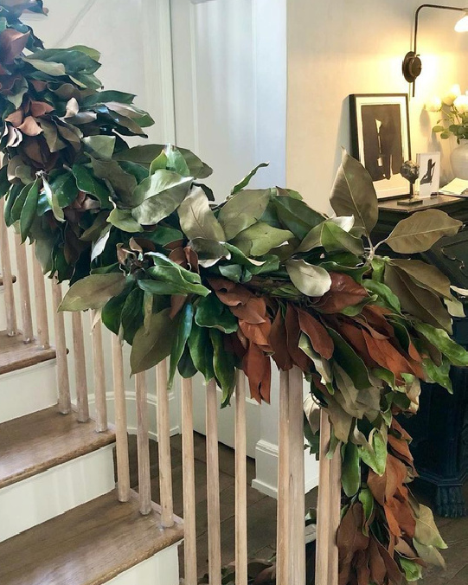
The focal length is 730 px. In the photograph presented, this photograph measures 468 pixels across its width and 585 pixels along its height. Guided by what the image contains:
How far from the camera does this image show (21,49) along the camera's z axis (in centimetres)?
143

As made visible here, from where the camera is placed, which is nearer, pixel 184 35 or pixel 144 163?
pixel 144 163

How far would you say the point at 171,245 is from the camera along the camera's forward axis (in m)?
1.33

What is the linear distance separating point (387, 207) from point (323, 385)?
1.43 metres

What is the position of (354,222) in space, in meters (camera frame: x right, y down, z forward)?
(0.23, -0.13, 1.37)

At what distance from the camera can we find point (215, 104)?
2.89 m

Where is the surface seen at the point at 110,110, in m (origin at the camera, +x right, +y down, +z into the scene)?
(-0.25, -0.37, 1.48)

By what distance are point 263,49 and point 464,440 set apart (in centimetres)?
153

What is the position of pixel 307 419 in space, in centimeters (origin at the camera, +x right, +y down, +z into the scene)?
(16, 27, 153)

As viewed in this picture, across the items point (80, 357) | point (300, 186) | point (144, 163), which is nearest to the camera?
point (144, 163)

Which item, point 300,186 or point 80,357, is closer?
point 80,357

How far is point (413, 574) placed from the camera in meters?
1.58

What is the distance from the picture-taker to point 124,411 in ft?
5.78

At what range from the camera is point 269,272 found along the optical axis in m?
1.28

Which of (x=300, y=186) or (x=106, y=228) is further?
(x=300, y=186)

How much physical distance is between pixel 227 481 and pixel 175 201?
1.88 m

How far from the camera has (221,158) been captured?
292 centimetres

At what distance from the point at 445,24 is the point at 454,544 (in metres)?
2.07

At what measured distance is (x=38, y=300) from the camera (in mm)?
1906

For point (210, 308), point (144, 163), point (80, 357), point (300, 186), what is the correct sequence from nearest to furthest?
point (210, 308) < point (144, 163) < point (80, 357) < point (300, 186)

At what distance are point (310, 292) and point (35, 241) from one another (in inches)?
23.7

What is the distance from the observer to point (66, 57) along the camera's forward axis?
1.49 metres

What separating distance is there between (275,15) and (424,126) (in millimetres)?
964
